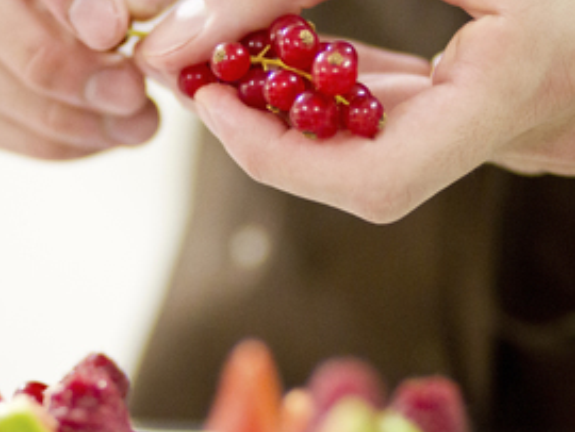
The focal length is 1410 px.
nearest pick (the strawberry slice at (248, 418), the pile of red currants) ... the strawberry slice
viewer distance to the surface at (554, 88) ... 35.1cm
camera depth of the surface at (405, 190) ... 34.1cm
measured distance the strawberry slice at (248, 418) to the surface at (24, 424) ... 6.4cm
the surface at (395, 156) depth ... 33.7cm
the surface at (24, 424) depth ... 31.8cm
measured distance the surface at (395, 156) to the pile of red currants at (294, 79) ... 3.2cm
